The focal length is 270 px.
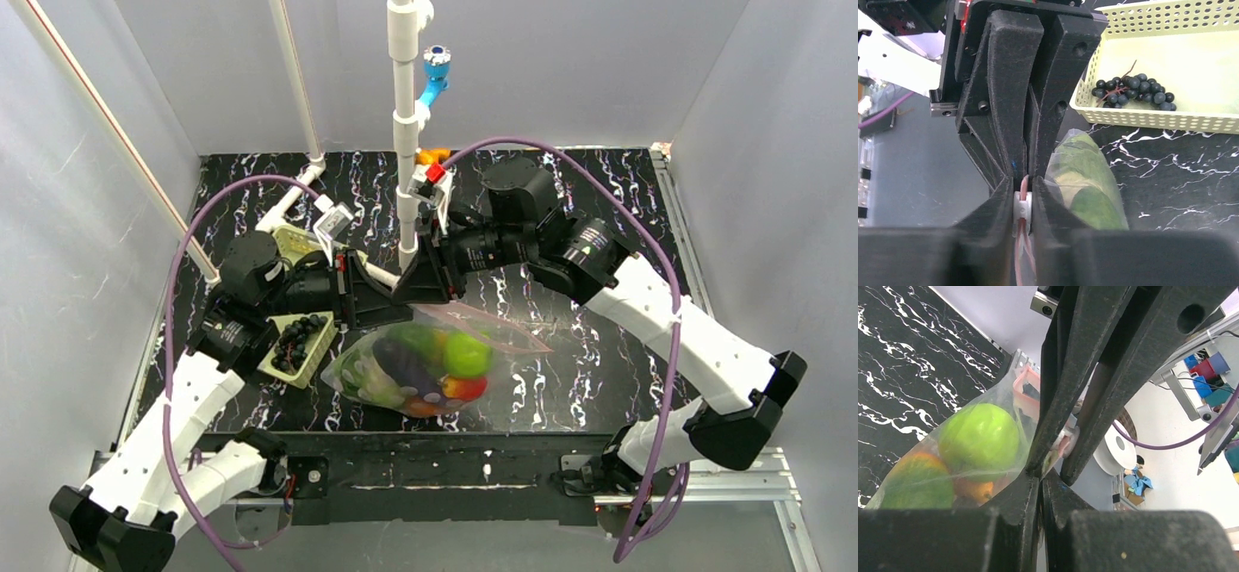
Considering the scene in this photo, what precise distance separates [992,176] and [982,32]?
0.091m

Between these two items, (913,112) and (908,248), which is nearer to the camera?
(908,248)

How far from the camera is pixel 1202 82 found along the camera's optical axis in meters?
0.480

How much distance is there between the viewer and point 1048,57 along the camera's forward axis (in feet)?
0.419

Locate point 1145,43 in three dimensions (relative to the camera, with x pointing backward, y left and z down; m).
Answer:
(-0.543, -0.188, -0.195)

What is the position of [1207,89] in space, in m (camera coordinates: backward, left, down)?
(-0.473, -0.265, -0.090)

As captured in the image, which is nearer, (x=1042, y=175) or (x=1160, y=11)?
(x=1042, y=175)

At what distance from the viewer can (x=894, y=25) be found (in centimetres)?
21.4

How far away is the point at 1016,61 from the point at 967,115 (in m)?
0.057

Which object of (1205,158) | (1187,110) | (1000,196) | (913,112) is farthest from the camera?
(913,112)

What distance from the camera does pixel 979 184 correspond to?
1.891 feet

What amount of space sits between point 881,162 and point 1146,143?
2.230 ft

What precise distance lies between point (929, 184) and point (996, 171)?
0.532 metres

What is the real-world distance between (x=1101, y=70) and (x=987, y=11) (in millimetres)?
473

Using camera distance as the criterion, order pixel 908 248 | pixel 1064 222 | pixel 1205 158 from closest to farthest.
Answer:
1. pixel 908 248
2. pixel 1064 222
3. pixel 1205 158

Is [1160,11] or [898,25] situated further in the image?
[1160,11]

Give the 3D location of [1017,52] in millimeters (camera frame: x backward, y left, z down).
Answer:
(-115, 13, -39)

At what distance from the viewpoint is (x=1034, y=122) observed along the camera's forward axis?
14.3cm

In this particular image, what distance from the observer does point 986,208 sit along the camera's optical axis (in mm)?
96

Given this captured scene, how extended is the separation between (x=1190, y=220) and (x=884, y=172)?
0.719m

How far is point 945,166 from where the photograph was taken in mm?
629

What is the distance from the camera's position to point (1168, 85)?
500mm

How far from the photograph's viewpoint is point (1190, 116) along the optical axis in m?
0.395
